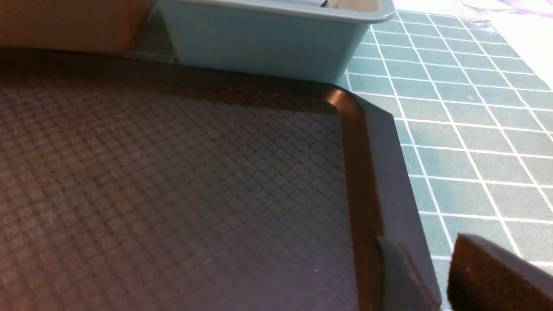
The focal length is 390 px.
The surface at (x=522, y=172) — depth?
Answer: 13.5in
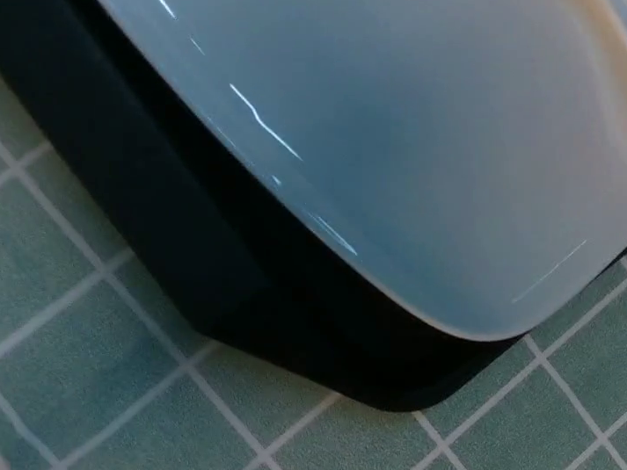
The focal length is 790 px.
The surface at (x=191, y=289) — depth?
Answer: 8.9in
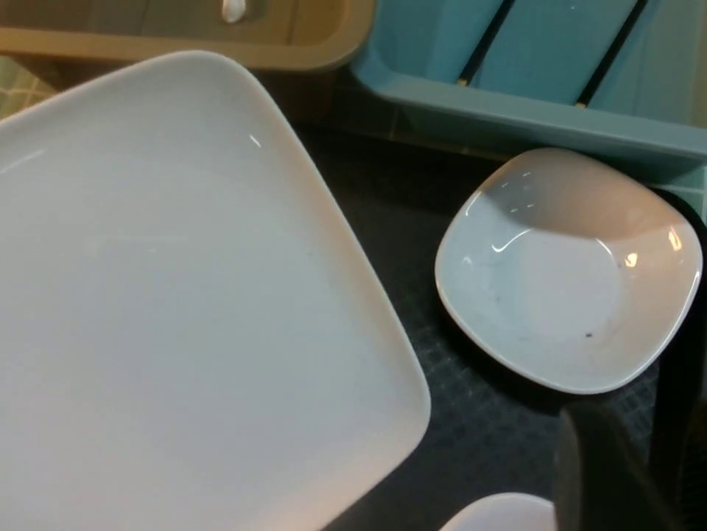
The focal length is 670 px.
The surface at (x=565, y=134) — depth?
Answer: 13.0in
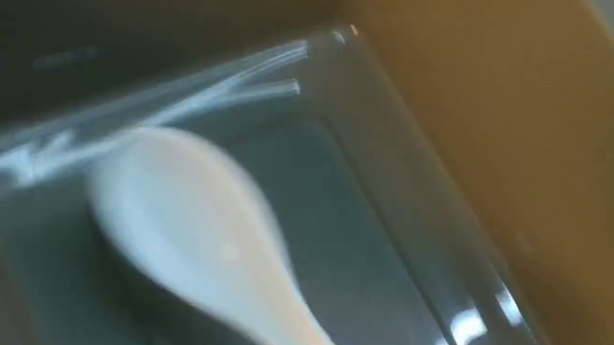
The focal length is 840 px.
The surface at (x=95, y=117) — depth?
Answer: 11.1in
